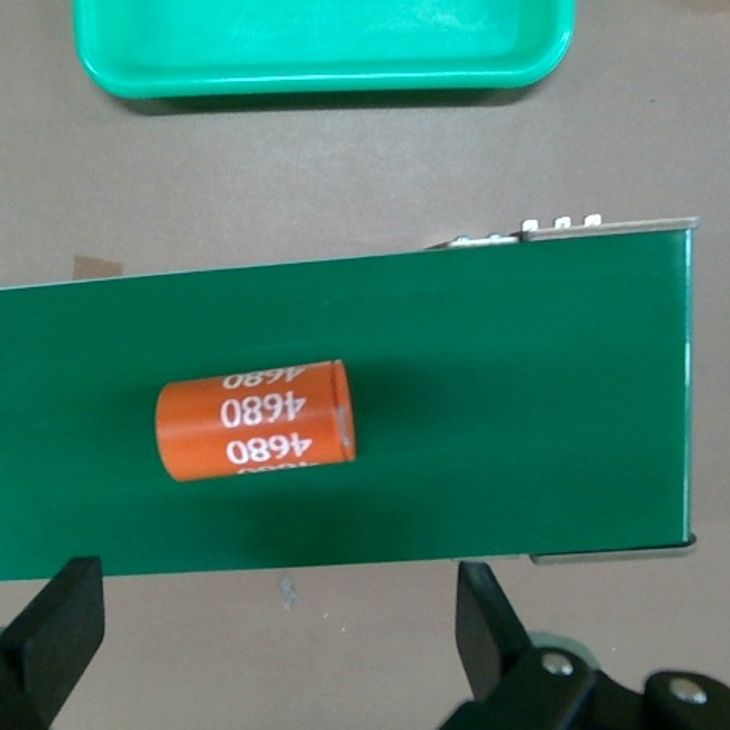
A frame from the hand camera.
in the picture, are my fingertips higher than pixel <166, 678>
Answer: Yes
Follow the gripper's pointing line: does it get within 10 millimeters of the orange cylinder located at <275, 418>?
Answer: No
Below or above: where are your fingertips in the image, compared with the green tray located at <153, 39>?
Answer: Below
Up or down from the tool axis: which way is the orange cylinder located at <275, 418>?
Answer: up
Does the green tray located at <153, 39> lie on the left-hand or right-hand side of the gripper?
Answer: left
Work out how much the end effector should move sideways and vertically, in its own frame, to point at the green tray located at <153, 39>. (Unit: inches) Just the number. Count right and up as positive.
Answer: -3.2, 8.4
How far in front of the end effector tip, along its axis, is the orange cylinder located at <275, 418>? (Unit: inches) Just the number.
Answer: 3.2
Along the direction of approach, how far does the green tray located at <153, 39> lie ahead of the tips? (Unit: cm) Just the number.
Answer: 19.4
